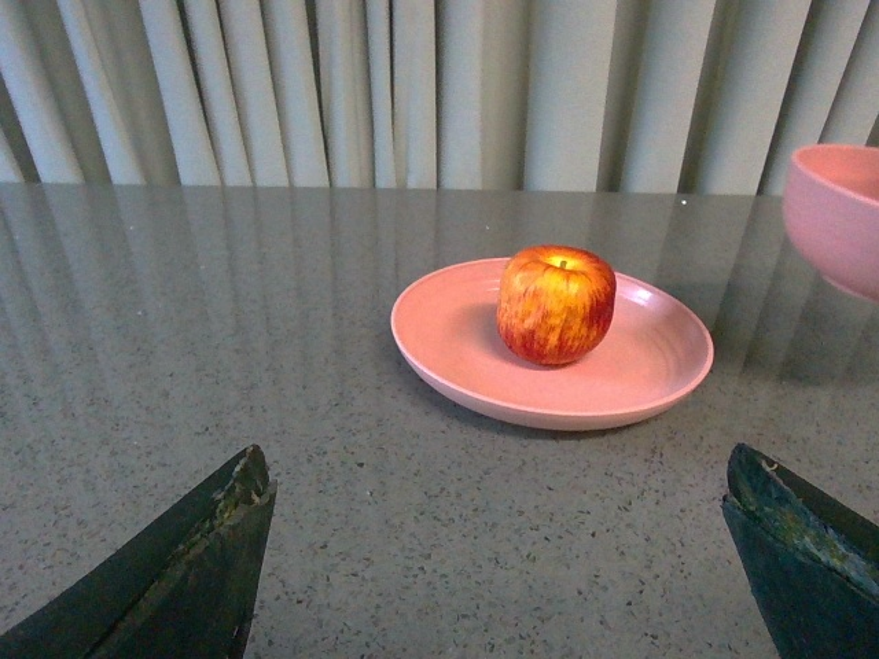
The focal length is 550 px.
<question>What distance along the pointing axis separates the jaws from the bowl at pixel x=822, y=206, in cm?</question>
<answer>Approx. 17.9 cm</answer>
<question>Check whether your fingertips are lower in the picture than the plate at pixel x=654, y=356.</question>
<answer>Yes</answer>
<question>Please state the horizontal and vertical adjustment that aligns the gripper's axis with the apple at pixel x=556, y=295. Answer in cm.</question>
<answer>5.5 cm right, then 6.0 cm down</answer>
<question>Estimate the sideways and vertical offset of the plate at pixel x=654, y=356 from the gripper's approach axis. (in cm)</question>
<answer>12.6 cm right, then 11.2 cm down</answer>
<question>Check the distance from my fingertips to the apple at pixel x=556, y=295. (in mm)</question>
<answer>Approx. 208 mm</answer>
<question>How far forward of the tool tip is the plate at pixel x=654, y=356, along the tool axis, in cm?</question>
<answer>Approx. 21.3 cm</answer>
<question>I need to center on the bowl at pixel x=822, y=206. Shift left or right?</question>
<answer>Right</answer>
